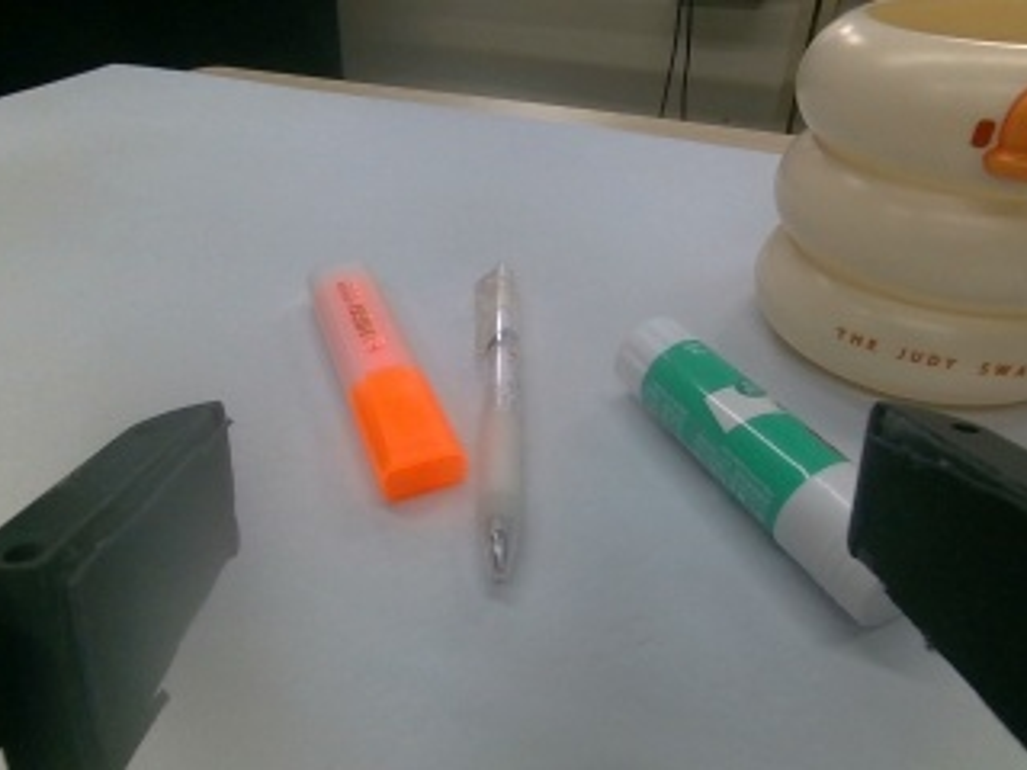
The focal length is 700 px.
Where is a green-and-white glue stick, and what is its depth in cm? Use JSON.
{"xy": [749, 453], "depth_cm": 16.7}
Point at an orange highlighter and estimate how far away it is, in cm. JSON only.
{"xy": [386, 380], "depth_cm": 20.6}
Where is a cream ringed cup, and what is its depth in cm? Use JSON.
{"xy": [970, 184], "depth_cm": 16.7}
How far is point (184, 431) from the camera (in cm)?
8.4
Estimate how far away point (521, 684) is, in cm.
14.4
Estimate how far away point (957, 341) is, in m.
0.188
